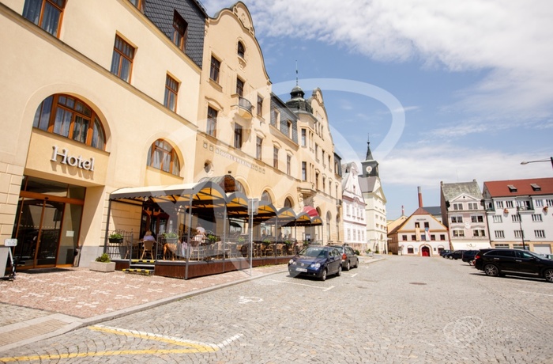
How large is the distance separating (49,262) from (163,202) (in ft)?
18.4

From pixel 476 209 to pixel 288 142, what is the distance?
51.4 metres

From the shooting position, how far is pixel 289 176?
31422 mm

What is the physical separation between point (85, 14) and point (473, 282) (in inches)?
864

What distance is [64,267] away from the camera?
1241 centimetres

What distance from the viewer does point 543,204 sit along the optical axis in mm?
56594

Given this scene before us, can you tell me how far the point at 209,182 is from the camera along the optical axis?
13.1 metres

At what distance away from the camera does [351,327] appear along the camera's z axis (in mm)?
6328

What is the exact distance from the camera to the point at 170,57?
1786 centimetres

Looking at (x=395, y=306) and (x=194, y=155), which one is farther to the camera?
(x=194, y=155)

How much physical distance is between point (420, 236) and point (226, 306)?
69644 mm

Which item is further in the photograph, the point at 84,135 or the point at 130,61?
the point at 130,61

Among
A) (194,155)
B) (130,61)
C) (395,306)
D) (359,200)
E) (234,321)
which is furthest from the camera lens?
(359,200)

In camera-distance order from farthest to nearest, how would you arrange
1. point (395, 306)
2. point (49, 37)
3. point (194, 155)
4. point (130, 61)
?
point (194, 155), point (130, 61), point (49, 37), point (395, 306)

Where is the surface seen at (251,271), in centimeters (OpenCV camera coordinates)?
(-124, 447, 1507)

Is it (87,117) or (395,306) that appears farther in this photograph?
(87,117)

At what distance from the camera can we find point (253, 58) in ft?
87.8

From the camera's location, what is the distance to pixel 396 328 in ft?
20.9

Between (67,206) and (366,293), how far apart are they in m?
12.7

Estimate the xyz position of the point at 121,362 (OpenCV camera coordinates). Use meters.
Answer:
(-2.22, 2.58, 4.32)

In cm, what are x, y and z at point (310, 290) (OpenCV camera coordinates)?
(124, 398, 1116)

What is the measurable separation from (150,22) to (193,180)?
9020 mm

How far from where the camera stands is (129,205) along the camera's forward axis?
584 inches
